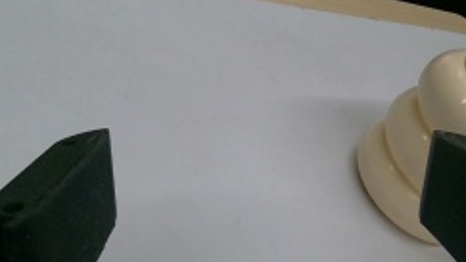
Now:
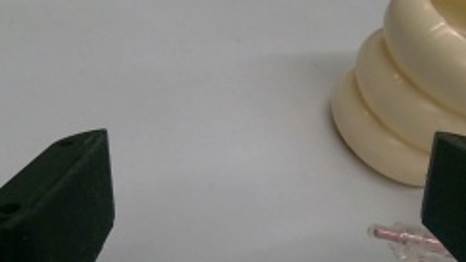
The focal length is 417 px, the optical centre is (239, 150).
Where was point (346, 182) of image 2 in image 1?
[364, 232]
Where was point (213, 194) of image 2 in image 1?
[238, 229]
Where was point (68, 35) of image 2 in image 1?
[116, 58]
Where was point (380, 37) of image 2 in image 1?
[413, 96]
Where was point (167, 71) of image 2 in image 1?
[205, 103]
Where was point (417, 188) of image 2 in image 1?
[432, 245]
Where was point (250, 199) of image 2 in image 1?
[272, 238]
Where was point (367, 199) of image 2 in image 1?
[383, 251]
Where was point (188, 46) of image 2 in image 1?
[226, 81]
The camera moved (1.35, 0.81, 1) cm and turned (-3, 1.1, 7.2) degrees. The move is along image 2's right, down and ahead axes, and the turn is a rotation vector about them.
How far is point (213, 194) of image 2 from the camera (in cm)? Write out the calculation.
In image 1: (238, 229)
Lens distortion: small
Without the rotation = (238, 229) rotated by (3, -1.1, -7.2) degrees = (239, 207)
Shift in x = 239 - 213 = 26 px
Pixels from centre = 239 - 239 = 0 px
Depth = (focal length × move right - pixels from centre × move ahead) / shift = (417 × 1.35 - 0 × 1) / 26 = (562.95 - 0) / 26 = 562.95 / 26 = 21.7 cm
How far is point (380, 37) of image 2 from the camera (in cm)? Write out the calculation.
In image 1: (413, 96)
Lens distortion: small
Without the rotation = (413, 96) rotated by (3, -1.1, -7.2) degrees = (396, 53)
Shift in x = 396 - 380 = 16 px
Pixels from centre = 396 - 239 = 157 px
Depth = (focal length × move right - pixels from centre × move ahead) / shift = (417 × 1.35 - 157 × 1) / 16 = (562.95 - 157) / 16 = 405.95 / 16 = 25.4 cm
